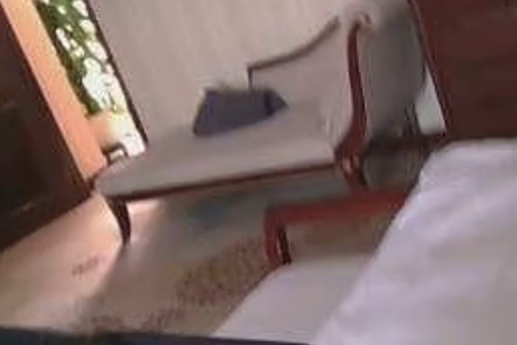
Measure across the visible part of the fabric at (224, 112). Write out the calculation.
Actual span: about 42.3 cm
Edges: (197, 112), (275, 112)
Apparent span = 275 - 197 = 78 px
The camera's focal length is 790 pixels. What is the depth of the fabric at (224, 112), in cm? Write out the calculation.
Distance = focal length * actual span / apparent span = 790 * 42.3 / 78 = 428.4 cm
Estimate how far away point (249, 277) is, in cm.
330.0
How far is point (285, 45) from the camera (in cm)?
415.7
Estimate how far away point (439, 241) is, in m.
1.484
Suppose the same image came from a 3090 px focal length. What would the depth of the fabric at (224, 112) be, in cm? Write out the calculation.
Distance = focal length * actual span / apparent span = 3090 * 42.3 / 78 = 1675.7 cm
